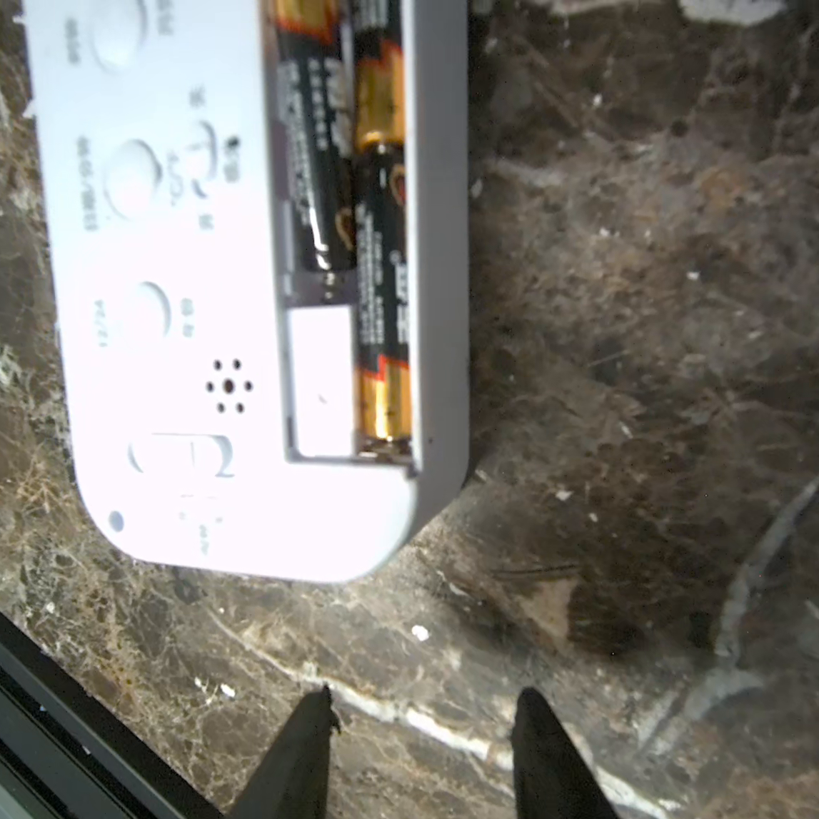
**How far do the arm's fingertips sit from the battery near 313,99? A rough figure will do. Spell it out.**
one hundred three millimetres

